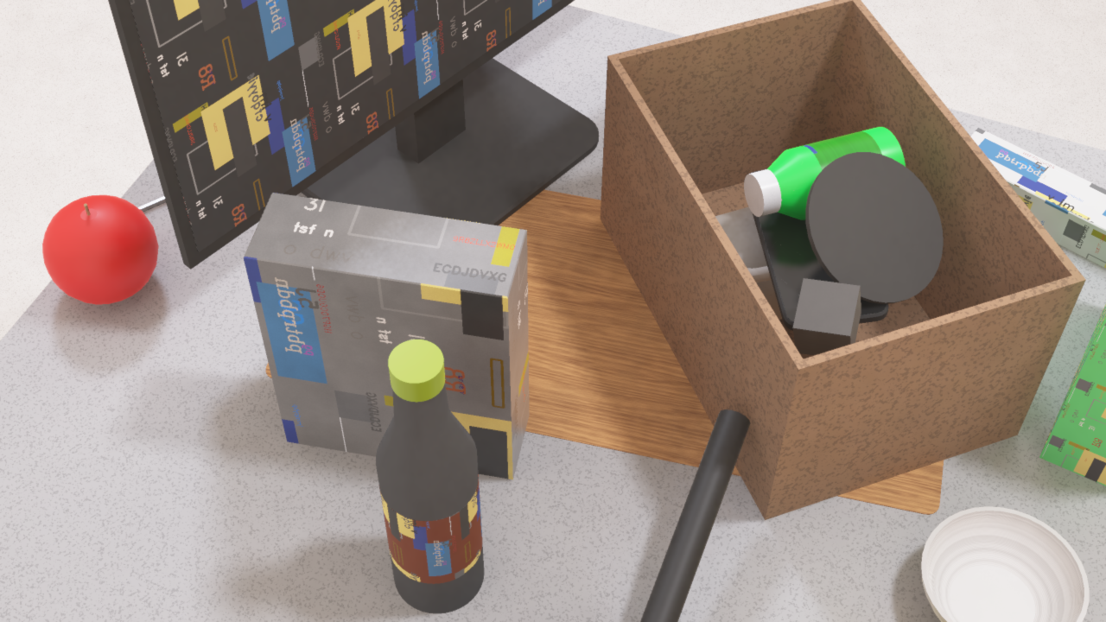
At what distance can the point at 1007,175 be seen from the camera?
115.6 cm

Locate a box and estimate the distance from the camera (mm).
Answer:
(380, 300), 888 mm

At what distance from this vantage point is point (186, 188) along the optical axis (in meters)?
0.984

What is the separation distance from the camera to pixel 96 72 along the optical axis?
96.96 inches

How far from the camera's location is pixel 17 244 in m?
2.213

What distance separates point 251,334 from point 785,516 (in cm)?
41.6

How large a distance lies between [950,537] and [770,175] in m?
0.268

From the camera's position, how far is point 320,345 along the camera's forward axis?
3.073 feet

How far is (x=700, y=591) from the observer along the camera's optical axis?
3.155 ft

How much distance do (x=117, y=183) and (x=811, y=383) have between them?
1.663 meters

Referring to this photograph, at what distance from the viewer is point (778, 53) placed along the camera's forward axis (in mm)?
1097

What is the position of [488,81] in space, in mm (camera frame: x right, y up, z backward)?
(-56, 198, -1262)

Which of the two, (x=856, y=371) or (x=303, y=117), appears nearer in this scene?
(x=856, y=371)

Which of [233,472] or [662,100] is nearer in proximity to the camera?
[233,472]

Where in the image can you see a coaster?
(874, 227)

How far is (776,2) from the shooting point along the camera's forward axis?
8.499ft

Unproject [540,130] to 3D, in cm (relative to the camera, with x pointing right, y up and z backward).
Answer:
(-1.0, 15.1, -122.3)

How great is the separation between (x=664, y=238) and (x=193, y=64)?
1.121 ft

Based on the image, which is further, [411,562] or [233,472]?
[233,472]
